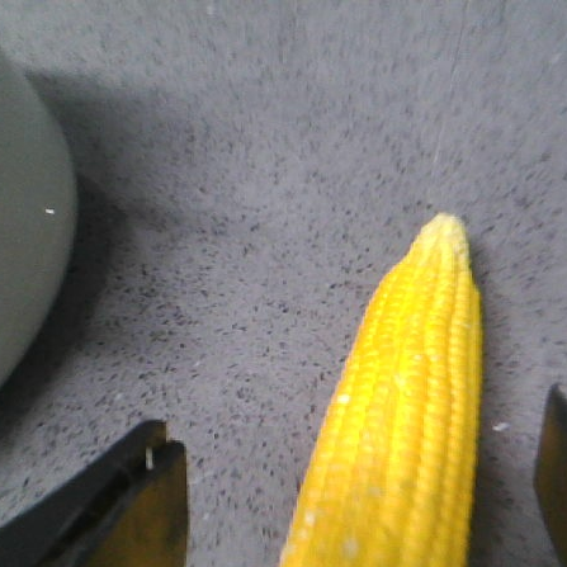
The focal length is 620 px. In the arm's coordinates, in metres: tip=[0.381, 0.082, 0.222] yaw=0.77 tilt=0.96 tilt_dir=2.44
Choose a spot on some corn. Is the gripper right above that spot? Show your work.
Corn: pixel (392, 445)
Spot straight below the gripper: (393, 535)
Gap right in the picture ≈ 0.001 m
Gap up in the picture ≈ 0.024 m
Picture right, in the arm's axes = (cos(yaw), sin(yaw)) = (cos(0.77), sin(0.77)) = (0.718, 0.696)
Picture up, in the arm's axes = (-sin(yaw), cos(yaw)) = (-0.696, 0.718)
Move = gap right × picture right + gap up × picture up = 0.001 × (0.718, 0.696) + 0.024 × (-0.696, 0.718) = (-0.016, 0.018) m
New position = tip + move = (0.381, 0.082) + (-0.016, 0.018) = (0.365, 0.100) m
Length of the move = √((-0.016)² + 0.018²) = 0.024 m
Lined up (within 0.02 m)? 0.024 ≥ 0.02, so no
